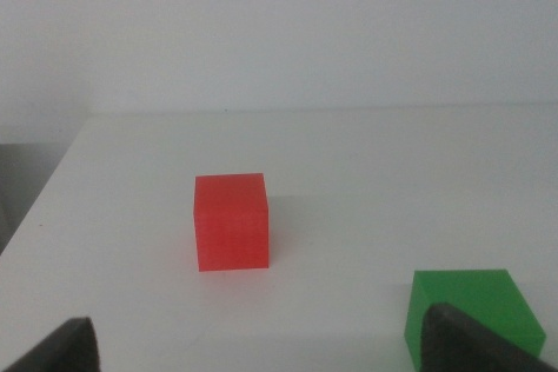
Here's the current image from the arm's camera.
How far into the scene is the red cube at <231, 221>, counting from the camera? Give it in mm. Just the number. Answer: 357
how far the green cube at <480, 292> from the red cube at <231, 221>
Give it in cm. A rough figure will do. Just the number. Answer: 16
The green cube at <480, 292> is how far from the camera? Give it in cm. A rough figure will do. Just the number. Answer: 29
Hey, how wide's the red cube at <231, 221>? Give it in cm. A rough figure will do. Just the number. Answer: 5
